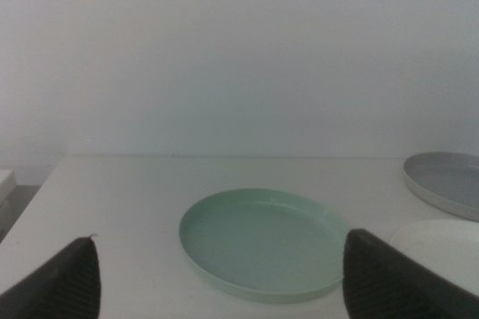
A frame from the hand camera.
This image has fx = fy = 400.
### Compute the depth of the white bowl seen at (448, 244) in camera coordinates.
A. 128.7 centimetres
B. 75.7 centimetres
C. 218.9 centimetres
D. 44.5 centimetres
D.

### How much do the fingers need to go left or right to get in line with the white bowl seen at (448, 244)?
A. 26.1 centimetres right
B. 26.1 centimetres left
A.

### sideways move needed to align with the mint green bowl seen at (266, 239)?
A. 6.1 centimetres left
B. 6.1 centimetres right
B.

